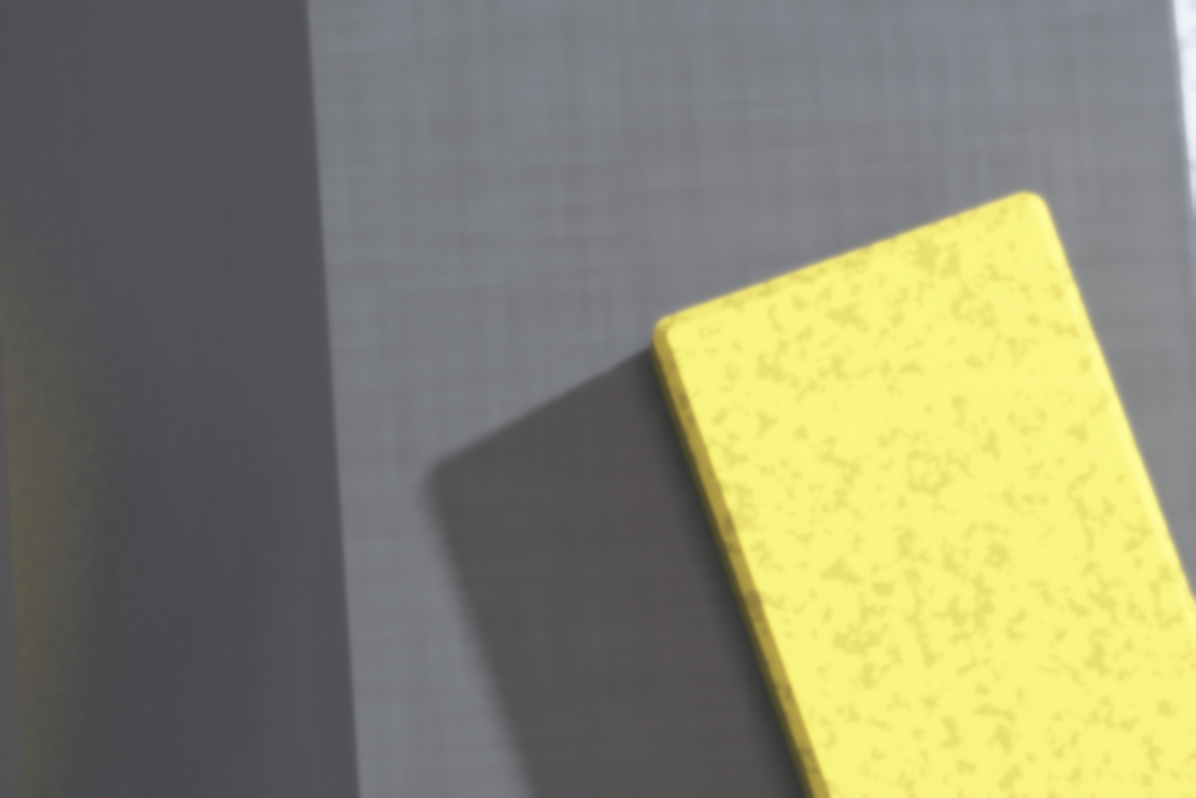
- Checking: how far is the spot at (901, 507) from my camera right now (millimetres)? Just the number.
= 270
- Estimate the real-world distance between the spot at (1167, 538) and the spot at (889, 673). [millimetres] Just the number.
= 43
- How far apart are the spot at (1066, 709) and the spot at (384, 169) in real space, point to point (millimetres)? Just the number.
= 130
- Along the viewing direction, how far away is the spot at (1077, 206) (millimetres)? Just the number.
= 303
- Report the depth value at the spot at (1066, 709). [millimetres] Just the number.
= 267
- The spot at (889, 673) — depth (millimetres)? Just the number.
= 268
